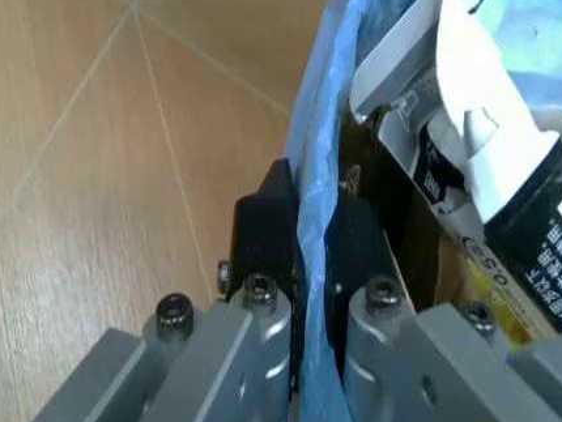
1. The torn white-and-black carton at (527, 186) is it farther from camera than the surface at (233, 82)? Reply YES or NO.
NO
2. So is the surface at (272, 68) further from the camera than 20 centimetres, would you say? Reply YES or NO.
YES
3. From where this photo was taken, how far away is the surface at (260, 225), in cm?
10.4
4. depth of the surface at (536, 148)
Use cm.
8.8
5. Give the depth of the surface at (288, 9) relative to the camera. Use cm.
46.2
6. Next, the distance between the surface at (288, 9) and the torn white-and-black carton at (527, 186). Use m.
0.410
